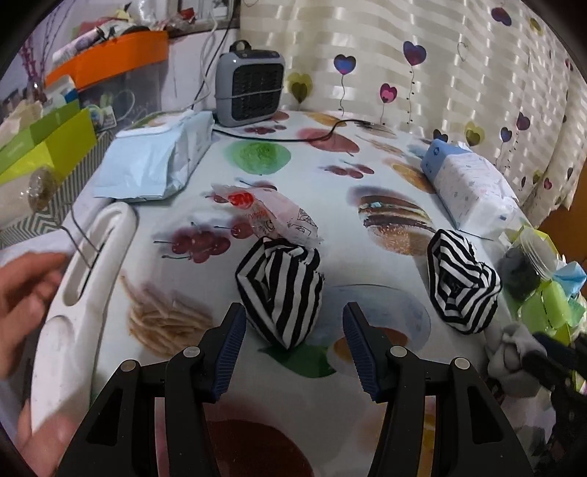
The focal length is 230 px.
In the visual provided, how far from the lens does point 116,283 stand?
134 millimetres

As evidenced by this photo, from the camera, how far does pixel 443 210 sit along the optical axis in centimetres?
23.7

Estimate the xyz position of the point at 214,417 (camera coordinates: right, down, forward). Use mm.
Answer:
(-43, 92, 94)

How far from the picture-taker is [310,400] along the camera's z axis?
10.6 centimetres

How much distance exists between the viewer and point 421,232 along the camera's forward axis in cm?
20.4

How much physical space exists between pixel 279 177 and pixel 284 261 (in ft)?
0.429

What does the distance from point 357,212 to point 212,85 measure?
1.330 feet

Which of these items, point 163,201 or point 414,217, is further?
point 414,217

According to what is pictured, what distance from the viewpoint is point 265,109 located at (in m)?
0.324

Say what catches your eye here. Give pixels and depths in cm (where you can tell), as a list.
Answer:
- tissue pack [473,187]: 18.2 cm
- fruit-print tablecloth [367,161]: 28.6 cm
- grey-white cloth [510,356]
- grey heater [250,88]: 27.4 cm
- blue packet [154,161]: 15.3 cm
- clear wrapper [272,217]

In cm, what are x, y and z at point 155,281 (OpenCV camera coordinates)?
(-10.1, 2.4, 14.2)

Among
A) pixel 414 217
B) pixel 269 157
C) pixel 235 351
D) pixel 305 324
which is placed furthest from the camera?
pixel 269 157

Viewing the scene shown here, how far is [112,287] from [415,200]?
12.57 inches

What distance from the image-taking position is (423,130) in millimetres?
458

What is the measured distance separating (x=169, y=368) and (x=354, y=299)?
0.405ft

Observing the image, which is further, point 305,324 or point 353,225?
point 353,225

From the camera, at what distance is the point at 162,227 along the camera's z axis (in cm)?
17.4

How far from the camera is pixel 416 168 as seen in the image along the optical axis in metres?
0.303
